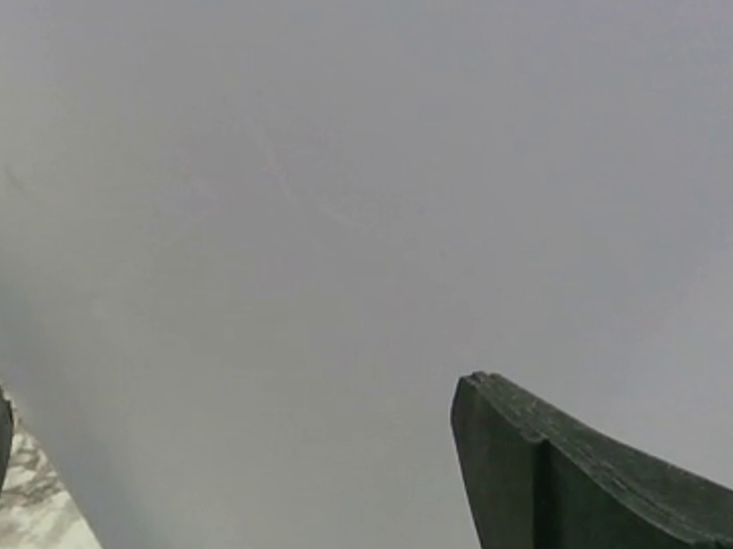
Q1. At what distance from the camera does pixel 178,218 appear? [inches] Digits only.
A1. 19.3

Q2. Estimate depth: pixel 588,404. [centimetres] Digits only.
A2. 48.7

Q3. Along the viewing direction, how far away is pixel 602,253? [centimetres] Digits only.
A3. 45.5

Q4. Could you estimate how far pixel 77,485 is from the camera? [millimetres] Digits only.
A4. 546

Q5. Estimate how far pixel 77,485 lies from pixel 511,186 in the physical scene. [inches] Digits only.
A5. 14.2

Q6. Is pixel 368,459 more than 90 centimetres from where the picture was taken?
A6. nope

